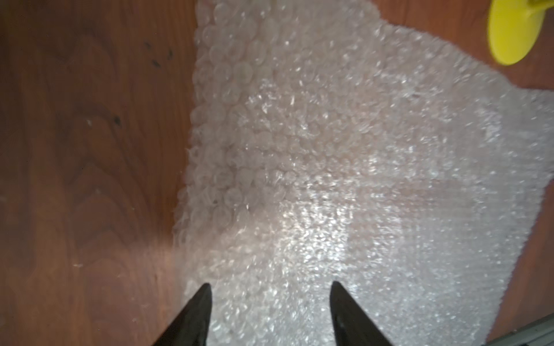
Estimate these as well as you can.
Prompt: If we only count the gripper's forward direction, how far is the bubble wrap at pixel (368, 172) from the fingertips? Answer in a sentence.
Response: Looking down the gripper's axis, the fingertips are behind the bubble wrap at pixel (368, 172) by 6.2cm.

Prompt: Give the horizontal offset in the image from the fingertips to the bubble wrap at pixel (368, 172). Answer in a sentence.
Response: The side-to-side move that centers the gripper on the bubble wrap at pixel (368, 172) is 6.7cm to the right.

